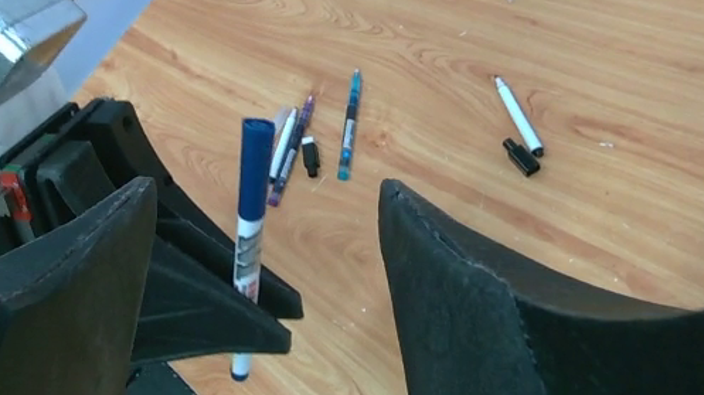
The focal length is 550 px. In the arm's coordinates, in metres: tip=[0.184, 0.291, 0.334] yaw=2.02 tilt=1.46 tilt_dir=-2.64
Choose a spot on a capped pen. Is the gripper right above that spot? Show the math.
Capped pen: at (254, 210)
Spot straight below the gripper: (438, 373)
Gap right in the picture ≈ -0.020 m
Gap up in the picture ≈ 0.018 m
Picture right, in the arm's axes = (cos(yaw), sin(yaw)) = (cos(2.02), sin(2.02)) = (-0.434, 0.901)
Picture up, in the arm's axes = (-sin(yaw), cos(yaw)) = (-0.901, -0.434)
Move = gap right × picture right + gap up × picture up = -0.020 × (-0.434, 0.901) + 0.018 × (-0.901, -0.434) = (-0.008, -0.026) m
New position = tip + move = (0.184, 0.291) + (-0.008, -0.026) = (0.176, 0.265) m
Distance to move = √((-0.008)² + (-0.026)²) = 0.027 m
Lined up (within 0.02 m)? 0.027 ≥ 0.02, so no
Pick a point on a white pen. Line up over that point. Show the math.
White pen: at (517, 112)
Spot straight below the gripper: (438, 373)
Gap right in the picture ≈ 0.099 m
Gap up in the picture ≈ 0.196 m
Picture right, in the arm's axes = (cos(yaw), sin(yaw)) = (cos(2.02), sin(2.02)) = (-0.434, 0.901)
Picture up, in the arm's axes = (-sin(yaw), cos(yaw)) = (-0.901, -0.434)
Move = gap right × picture right + gap up × picture up = 0.099 × (-0.434, 0.901) + 0.196 × (-0.901, -0.434) = (-0.220, 0.004) m
New position = tip + move = (0.184, 0.291) + (-0.220, 0.004) = (-0.036, 0.295) m
Distance to move = √((-0.220)² + 0.004²) = 0.220 m
Already lined up (within 0.02 m)? 0.220 ≥ 0.02, so no
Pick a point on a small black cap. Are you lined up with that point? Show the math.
Small black cap: at (310, 157)
Spot straight below the gripper: (438, 373)
Gap right in the picture ≈ -0.086 m
Gap up in the picture ≈ 0.192 m
Picture right, in the arm's axes = (cos(yaw), sin(yaw)) = (cos(2.02), sin(2.02)) = (-0.434, 0.901)
Picture up, in the arm's axes = (-sin(yaw), cos(yaw)) = (-0.901, -0.434)
Move = gap right × picture right + gap up × picture up = -0.086 × (-0.434, 0.901) + 0.192 × (-0.901, -0.434) = (-0.136, -0.161) m
New position = tip + move = (0.184, 0.291) + (-0.136, -0.161) = (0.048, 0.130) m
Distance to move = √((-0.136)² + (-0.161)²) = 0.211 m
Lined up (within 0.02 m)? 0.211 ≥ 0.02, so no
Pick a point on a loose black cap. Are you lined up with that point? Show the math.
Loose black cap: at (521, 157)
Spot straight below the gripper: (438, 373)
Gap right in the picture ≈ 0.093 m
Gap up in the picture ≈ 0.153 m
Picture right, in the arm's axes = (cos(yaw), sin(yaw)) = (cos(2.02), sin(2.02)) = (-0.434, 0.901)
Picture up, in the arm's axes = (-sin(yaw), cos(yaw)) = (-0.901, -0.434)
Move = gap right × picture right + gap up × picture up = 0.093 × (-0.434, 0.901) + 0.153 × (-0.901, -0.434) = (-0.178, 0.017) m
New position = tip + move = (0.184, 0.291) + (-0.178, 0.017) = (0.006, 0.308) m
Distance to move = √((-0.178)² + 0.017²) = 0.179 m
Lined up (within 0.02 m)? 0.179 ≥ 0.02, so no
